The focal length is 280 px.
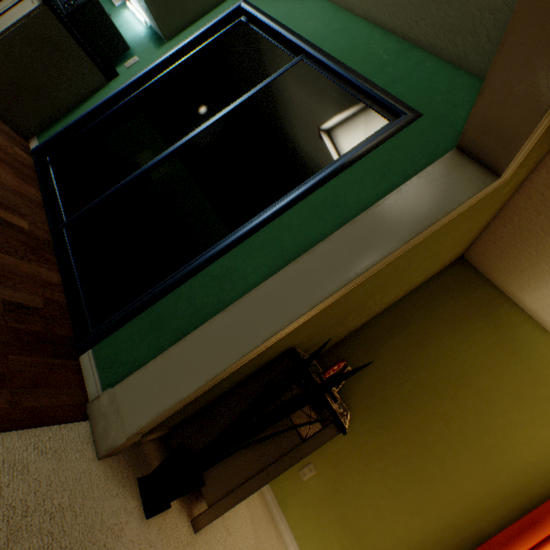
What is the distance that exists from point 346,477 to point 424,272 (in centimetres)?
165

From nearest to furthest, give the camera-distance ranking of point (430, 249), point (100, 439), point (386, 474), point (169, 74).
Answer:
point (100, 439) < point (430, 249) < point (386, 474) < point (169, 74)

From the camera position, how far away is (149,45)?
2412mm

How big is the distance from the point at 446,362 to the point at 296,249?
1.70 meters

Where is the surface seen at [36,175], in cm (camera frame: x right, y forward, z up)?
(-185, 213, 77)

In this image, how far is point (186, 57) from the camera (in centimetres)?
230

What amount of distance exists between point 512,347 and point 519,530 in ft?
3.68

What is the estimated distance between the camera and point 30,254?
5.15 feet

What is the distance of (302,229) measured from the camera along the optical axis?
4.45ft

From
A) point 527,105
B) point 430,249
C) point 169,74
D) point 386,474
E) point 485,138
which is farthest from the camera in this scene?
point 169,74

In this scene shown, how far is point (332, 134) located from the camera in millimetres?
2727

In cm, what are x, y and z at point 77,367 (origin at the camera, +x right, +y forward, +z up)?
(-99, 138, -46)

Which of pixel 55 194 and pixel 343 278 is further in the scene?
pixel 55 194

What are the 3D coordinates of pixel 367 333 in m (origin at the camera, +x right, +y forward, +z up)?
(0.80, 2.39, -0.50)

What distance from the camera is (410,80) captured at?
1.51 meters

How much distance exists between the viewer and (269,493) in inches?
84.7

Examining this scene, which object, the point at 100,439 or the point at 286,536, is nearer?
the point at 100,439

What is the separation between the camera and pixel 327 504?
2.03 m

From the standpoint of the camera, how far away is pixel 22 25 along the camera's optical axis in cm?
189

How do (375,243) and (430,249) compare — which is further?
(430,249)

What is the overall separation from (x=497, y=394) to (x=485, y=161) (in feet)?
5.71

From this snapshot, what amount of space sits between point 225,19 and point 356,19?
1.11 meters

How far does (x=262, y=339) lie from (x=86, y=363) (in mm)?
951
